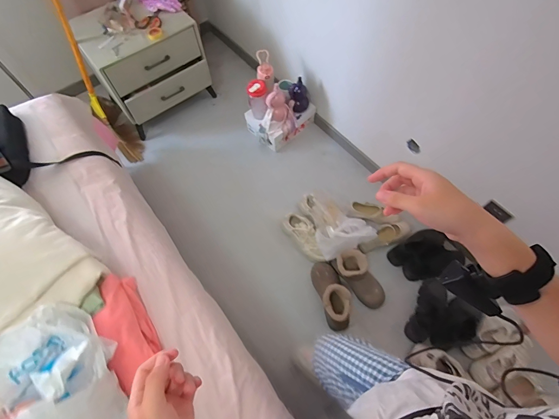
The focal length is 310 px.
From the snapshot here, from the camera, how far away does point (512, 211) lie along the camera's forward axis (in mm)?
1101

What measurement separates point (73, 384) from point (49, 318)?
154 millimetres

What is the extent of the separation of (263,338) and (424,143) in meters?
1.11

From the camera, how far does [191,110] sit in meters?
1.74

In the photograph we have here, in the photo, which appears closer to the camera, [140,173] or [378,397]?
[378,397]

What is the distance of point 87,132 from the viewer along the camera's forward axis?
1120 mm

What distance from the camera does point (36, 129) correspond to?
1.04 m

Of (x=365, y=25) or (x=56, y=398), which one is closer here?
(x=56, y=398)

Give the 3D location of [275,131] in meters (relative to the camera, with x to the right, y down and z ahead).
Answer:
(-0.017, -0.379, 1.519)

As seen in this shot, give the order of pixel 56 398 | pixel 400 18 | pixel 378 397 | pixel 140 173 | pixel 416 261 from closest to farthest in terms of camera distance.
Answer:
pixel 378 397, pixel 56 398, pixel 400 18, pixel 416 261, pixel 140 173

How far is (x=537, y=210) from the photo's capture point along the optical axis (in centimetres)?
101.3

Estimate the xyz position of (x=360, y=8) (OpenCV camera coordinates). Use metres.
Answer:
(0.290, -0.717, 1.123)

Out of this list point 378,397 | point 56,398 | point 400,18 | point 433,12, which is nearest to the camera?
point 378,397

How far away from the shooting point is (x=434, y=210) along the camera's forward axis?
0.33 m

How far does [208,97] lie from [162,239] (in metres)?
1.11

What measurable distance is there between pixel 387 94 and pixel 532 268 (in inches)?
42.23

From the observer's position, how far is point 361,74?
1.29 m

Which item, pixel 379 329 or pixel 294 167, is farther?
pixel 294 167

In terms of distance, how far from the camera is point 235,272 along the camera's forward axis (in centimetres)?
162.3

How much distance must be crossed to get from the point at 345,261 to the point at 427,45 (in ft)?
2.70

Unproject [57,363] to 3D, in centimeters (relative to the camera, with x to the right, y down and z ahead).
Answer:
(-39.2, 27.2, 55.4)

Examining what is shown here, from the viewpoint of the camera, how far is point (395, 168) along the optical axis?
1.235 ft

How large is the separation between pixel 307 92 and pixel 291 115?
0.17m
